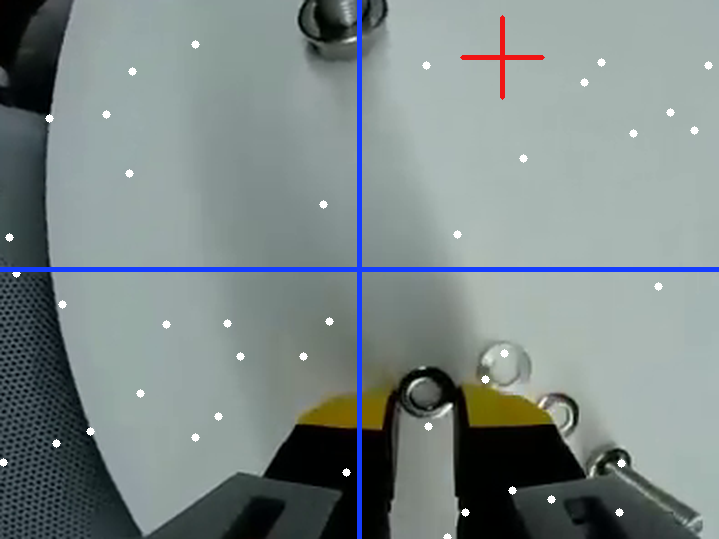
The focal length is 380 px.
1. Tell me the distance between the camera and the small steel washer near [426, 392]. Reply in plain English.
Its depth is about 5.0 inches.
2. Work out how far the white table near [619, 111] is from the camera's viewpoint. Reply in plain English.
Roughly 5.0 inches from the viewpoint.
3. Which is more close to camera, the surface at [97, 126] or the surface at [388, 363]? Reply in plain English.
The surface at [388, 363].
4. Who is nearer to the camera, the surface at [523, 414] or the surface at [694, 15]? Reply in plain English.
The surface at [523, 414] is nearer the lens.
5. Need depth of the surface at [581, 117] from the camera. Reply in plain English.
5.1 inches or so.
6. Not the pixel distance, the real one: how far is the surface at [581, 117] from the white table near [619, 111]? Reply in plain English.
Roughly 0.8 inches.
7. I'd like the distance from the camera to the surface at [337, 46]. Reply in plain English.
About 5.2 inches.
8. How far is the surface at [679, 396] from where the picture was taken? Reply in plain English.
4.5 inches or so.
